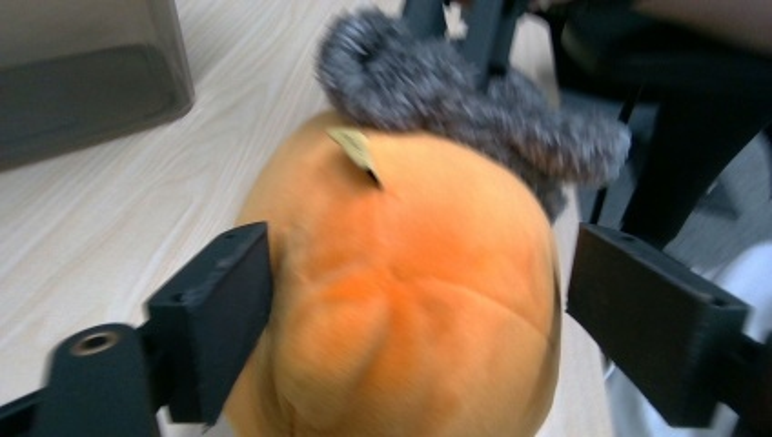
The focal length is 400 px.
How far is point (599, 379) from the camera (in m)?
0.180
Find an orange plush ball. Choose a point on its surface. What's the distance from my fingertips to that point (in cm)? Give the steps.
Where the fingertips would meet: pixel (421, 241), depth ~ 11.2 cm
Orange plush ball: pixel (408, 346), depth ~ 8.8 cm
Ahead = object depth - fingertip depth = 8.8 - 11.2 = -2.4 cm
Right of the fingertips ~ -0.5 cm
Down from the fingertips ~ 2.2 cm
Distance = sqrt(ahead**2 + right**2 + down**2) = sqrt((-2.4)**2 + (-0.5)**2 + 2.2**2) = 3.3 cm
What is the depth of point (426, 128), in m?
0.111
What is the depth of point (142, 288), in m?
0.191
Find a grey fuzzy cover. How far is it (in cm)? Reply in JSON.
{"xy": [396, 79], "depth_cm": 10.7}
